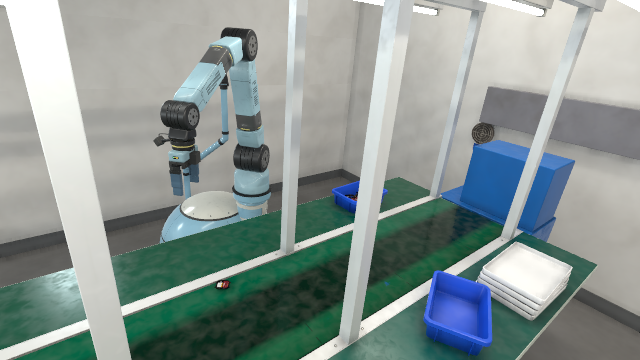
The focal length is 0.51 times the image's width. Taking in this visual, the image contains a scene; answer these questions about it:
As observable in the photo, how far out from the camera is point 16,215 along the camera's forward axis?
2231 millimetres

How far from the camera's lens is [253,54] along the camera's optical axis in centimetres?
126.6

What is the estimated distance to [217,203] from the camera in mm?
1610

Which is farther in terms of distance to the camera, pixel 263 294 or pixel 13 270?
pixel 13 270

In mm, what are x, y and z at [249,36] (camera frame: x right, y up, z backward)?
(-257, 522, -1211)

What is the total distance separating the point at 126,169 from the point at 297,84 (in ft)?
6.806

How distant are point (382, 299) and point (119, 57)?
7.604ft

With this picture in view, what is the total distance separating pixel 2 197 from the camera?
2.153 meters

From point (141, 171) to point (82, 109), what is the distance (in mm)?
590

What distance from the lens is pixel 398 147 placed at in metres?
3.304

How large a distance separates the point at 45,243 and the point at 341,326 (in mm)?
2493

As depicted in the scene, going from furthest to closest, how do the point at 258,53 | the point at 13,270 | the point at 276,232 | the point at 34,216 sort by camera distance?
1. the point at 258,53
2. the point at 34,216
3. the point at 13,270
4. the point at 276,232

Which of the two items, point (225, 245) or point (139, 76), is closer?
point (225, 245)

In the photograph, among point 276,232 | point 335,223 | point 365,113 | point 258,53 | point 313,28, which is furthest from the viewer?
point 365,113

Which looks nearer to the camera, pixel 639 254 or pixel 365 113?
pixel 639 254

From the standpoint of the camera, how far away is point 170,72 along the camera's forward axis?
2.502m

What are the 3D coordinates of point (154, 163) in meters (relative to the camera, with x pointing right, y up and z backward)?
(-1.326, 0.132, -2.664)

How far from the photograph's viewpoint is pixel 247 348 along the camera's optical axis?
90.0cm

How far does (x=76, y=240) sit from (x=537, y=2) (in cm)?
153.7

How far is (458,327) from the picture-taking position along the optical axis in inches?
40.00

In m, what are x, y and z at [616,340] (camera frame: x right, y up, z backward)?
(1.784, -0.966, -2.001)

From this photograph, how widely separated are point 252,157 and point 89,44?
5.149 feet

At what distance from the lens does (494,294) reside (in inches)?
45.04
